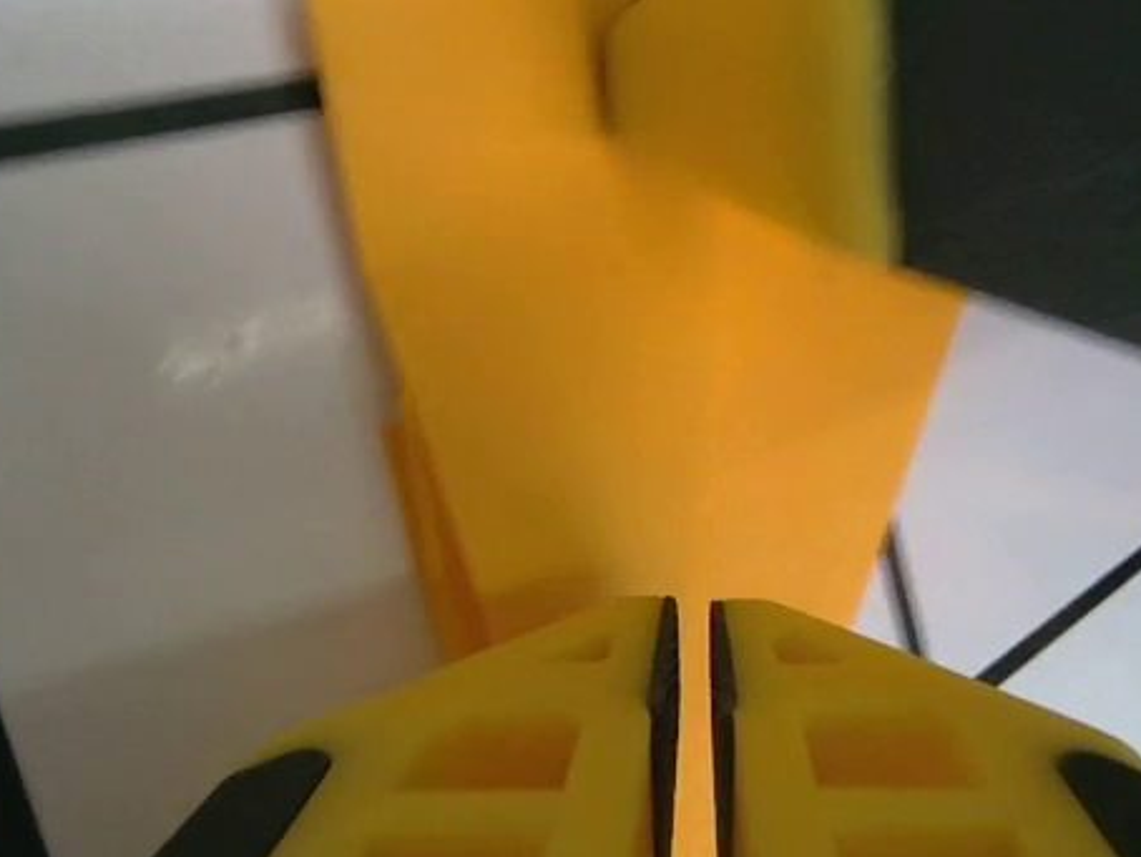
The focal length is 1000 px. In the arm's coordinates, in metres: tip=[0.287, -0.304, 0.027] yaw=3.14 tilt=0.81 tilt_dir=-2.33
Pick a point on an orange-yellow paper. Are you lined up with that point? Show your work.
Orange-yellow paper: at (667, 395)
Where the gripper would land if lowered straight down: (588, 605)
Error right in the picture ~ 0.010 m
Error up in the picture ~ 0.023 m
Picture right, in the arm's axes = (cos(yaw), sin(yaw)) = (cos(3.14), sin(3.14)) = (-1.000, 0.002)
Picture up, in the arm's axes = (-sin(yaw), cos(yaw)) = (-0.002, -1.000)
Move = error right * picture right + error up * picture up = 0.010 * (-1.000, 0.002) + 0.023 * (-0.002, -1.000) = (-0.010, -0.023) m
New position = tip + move = (0.287, -0.304) + (-0.010, -0.023) = (0.277, -0.327) m
Distance to move = sqrt((-0.010)**2 + (-0.023)**2) = 0.025 m
Lined up (within 0.02 m)? 0.025 >= 0.02, so no
